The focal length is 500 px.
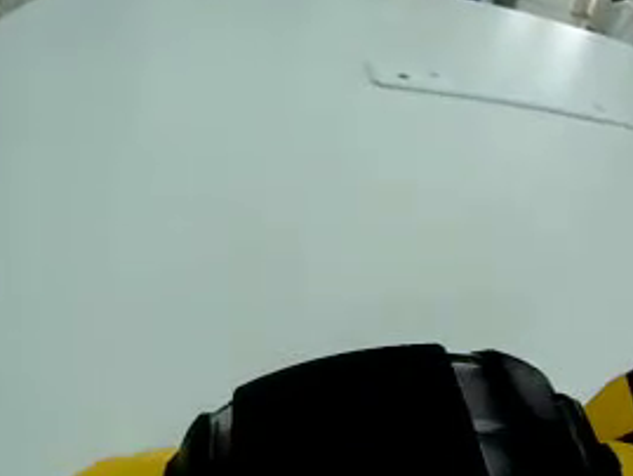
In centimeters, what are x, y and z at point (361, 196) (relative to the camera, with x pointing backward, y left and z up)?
(-29.0, -2.6, 2.4)

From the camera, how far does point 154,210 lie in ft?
0.86

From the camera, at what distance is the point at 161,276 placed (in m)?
0.22

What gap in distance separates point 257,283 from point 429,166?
16.4 cm

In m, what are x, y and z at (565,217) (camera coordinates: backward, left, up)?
(-0.297, -0.164, 0.013)

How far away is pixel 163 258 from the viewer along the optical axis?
0.23 meters

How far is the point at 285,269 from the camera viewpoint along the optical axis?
23.5 centimetres

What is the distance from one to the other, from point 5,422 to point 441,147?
32.6 centimetres

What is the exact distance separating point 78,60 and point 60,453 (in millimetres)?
412

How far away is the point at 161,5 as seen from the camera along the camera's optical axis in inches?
24.88

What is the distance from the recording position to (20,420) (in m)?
0.15

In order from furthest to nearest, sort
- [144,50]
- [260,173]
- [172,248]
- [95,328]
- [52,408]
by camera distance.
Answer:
[144,50], [260,173], [172,248], [95,328], [52,408]

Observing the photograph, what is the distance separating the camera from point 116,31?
519 millimetres

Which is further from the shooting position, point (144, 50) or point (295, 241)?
point (144, 50)

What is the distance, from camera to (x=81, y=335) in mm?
190

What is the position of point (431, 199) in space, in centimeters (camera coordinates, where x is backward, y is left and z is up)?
(-29.7, -7.0, 2.4)

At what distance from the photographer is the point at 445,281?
238 millimetres

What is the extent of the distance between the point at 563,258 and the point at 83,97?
14.84 inches

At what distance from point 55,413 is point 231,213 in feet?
0.47

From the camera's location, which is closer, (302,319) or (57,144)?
(302,319)

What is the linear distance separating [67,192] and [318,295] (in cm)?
16.4

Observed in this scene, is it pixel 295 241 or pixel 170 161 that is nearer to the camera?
pixel 295 241

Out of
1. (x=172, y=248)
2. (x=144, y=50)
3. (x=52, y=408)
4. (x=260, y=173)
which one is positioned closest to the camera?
(x=52, y=408)
